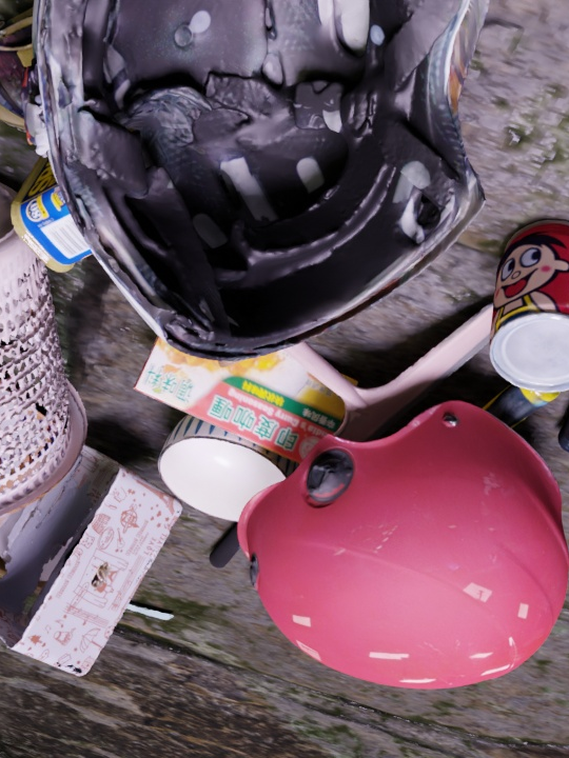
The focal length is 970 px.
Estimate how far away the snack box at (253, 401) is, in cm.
74.1
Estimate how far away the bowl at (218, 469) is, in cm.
81.5
